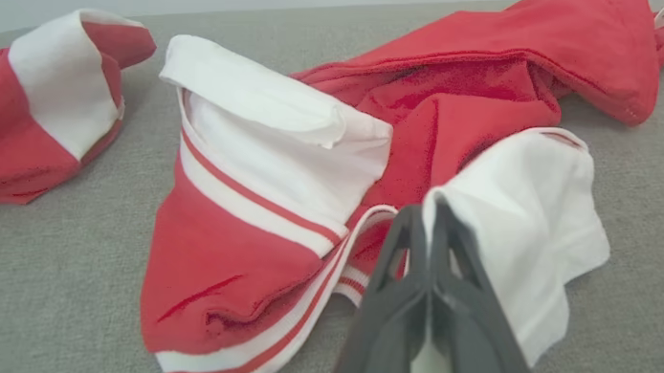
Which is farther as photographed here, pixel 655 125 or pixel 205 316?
pixel 655 125

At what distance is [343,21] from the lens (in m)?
0.391

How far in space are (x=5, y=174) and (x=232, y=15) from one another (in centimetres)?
25.0

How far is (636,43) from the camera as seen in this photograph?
246 millimetres

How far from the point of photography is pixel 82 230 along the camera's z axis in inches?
9.10

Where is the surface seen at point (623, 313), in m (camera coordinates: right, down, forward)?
(0.120, 0.052, 0.172)

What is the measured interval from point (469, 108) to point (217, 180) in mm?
115

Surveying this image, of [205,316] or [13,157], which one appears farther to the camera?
[13,157]

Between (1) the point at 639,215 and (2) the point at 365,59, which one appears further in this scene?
(2) the point at 365,59

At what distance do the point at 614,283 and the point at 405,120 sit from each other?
12.1cm

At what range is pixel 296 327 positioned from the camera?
0.162 metres

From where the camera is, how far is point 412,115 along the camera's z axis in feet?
0.712

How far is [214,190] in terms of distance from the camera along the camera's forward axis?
0.685 feet

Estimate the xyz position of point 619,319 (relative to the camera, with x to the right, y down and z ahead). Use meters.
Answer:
(0.117, 0.055, 0.170)

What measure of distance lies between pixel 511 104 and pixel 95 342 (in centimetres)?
20.1

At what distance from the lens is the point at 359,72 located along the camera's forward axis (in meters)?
0.245

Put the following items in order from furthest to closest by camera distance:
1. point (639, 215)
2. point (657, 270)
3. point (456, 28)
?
1. point (456, 28)
2. point (639, 215)
3. point (657, 270)

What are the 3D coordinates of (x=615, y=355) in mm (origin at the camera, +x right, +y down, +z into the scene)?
(110, 66, 161)

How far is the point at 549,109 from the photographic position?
21.4cm

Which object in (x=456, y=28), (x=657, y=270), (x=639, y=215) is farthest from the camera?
(x=456, y=28)

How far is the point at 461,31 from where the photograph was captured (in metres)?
0.266

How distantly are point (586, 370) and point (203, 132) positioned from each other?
0.629ft

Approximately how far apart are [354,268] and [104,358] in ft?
0.327
